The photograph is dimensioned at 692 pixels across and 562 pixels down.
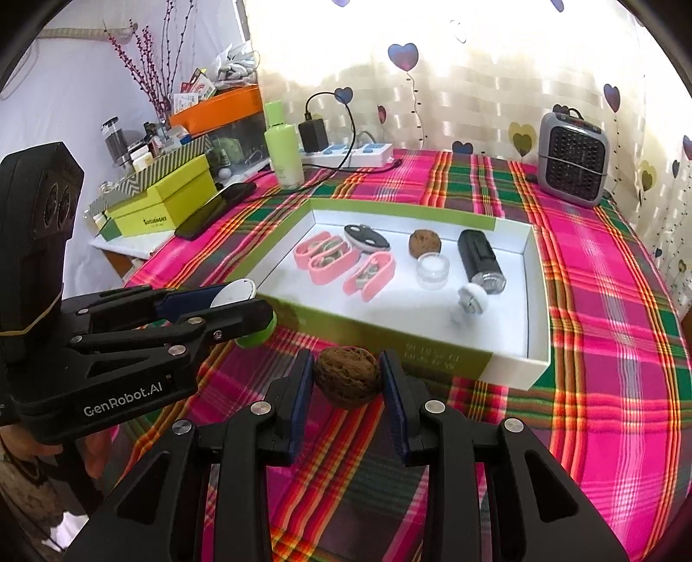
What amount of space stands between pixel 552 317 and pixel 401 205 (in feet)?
0.564

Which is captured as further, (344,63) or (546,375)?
(344,63)

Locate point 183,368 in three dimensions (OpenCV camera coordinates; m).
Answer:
(-0.056, 0.028, 0.079)

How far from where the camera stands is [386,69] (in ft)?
1.299

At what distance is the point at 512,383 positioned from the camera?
0.439 ft

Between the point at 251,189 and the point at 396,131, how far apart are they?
328 millimetres

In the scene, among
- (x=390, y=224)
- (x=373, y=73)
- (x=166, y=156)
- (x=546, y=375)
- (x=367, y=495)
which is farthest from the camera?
(x=373, y=73)

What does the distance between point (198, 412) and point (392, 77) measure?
0.610 meters

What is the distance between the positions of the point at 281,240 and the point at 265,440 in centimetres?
22.1

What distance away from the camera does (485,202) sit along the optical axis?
29.4 centimetres

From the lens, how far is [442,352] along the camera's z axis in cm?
14.0

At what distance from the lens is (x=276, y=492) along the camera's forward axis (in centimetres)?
11.9

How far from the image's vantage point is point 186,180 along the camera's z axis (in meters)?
0.415

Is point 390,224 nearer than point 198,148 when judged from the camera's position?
Yes

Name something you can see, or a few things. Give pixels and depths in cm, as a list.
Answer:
- brown walnut (347,376): 10.4 cm
- orange tray (216,108): 44.5 cm

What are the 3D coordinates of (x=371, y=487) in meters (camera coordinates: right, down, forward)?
(0.015, 0.108, 0.116)

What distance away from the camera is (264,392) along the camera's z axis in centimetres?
17.0

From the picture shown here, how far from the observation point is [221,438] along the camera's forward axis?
6.7 centimetres
